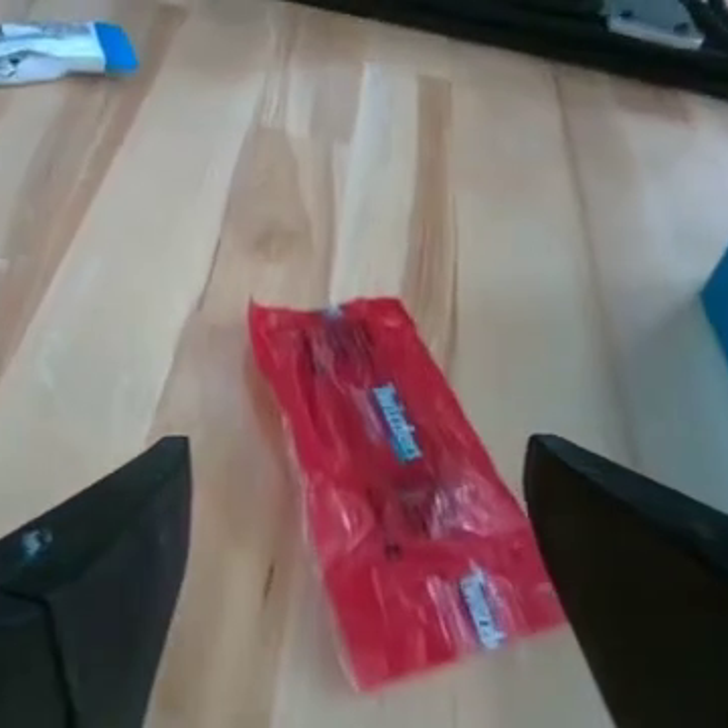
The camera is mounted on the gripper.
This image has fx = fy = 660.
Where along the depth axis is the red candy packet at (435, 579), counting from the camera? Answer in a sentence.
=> From the lens, the red candy packet at (435, 579) is about 164 mm away.
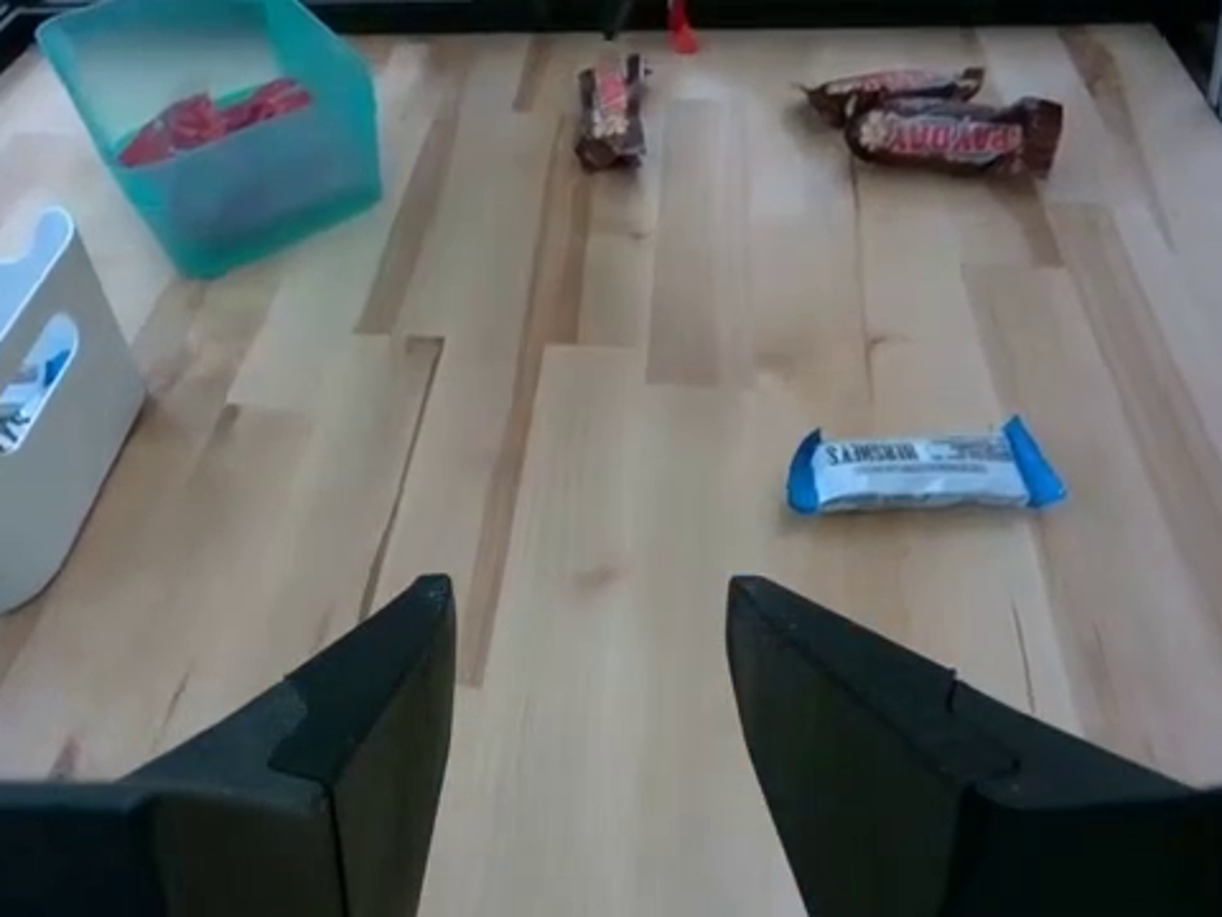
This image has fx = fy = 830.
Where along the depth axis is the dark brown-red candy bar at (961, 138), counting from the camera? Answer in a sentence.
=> From the lens, the dark brown-red candy bar at (961, 138) is about 388 mm away.
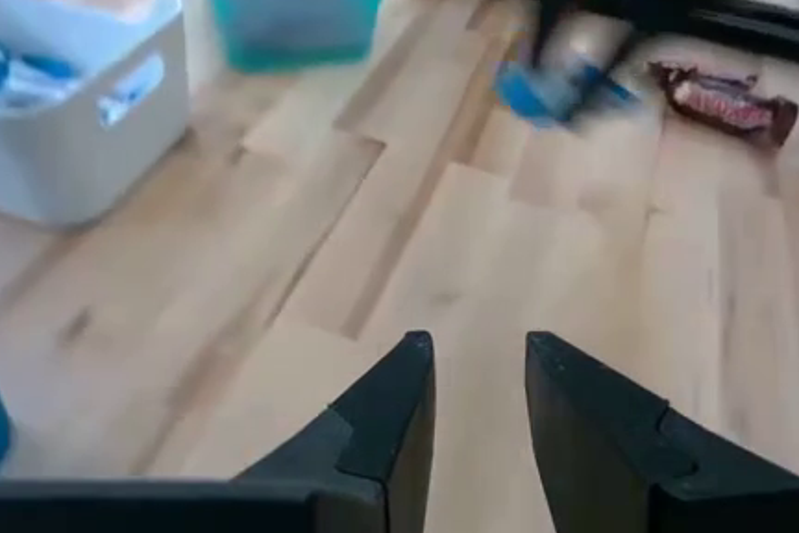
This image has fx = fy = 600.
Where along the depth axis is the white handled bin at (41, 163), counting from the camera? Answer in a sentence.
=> From the lens, the white handled bin at (41, 163) is about 288 mm away.
